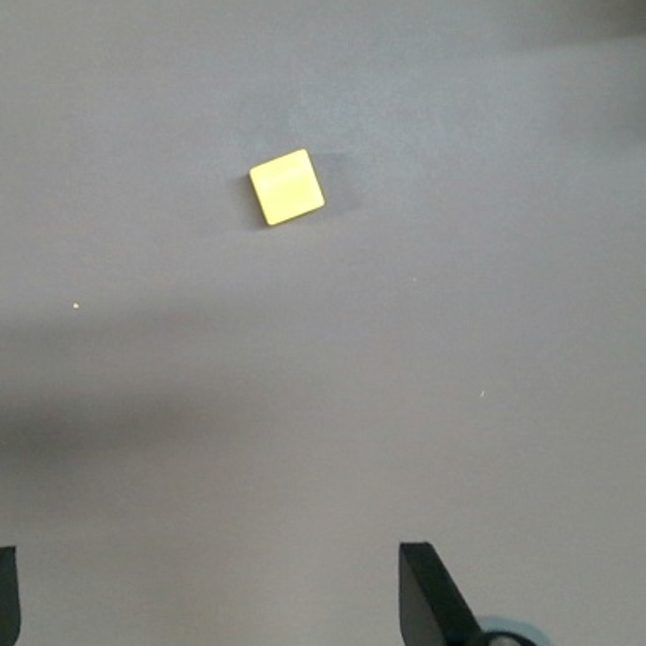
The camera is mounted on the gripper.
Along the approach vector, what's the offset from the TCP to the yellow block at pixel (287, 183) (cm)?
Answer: 39.8
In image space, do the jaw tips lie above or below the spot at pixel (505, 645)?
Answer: above
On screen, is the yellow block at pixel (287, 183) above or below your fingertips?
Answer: above
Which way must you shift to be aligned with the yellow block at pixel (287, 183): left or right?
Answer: right
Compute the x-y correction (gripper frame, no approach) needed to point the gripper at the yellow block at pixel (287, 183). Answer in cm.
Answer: right by 4.4 / up by 13.0
